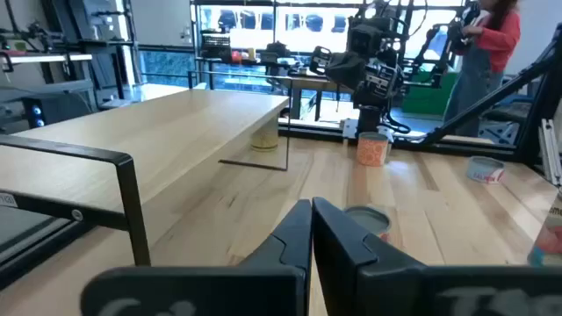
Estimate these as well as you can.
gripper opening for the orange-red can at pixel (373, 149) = 2.4 inches
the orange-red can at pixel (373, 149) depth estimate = 23.5 inches
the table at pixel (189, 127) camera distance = 12.3 inches
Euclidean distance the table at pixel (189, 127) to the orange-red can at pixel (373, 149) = 16.1 inches
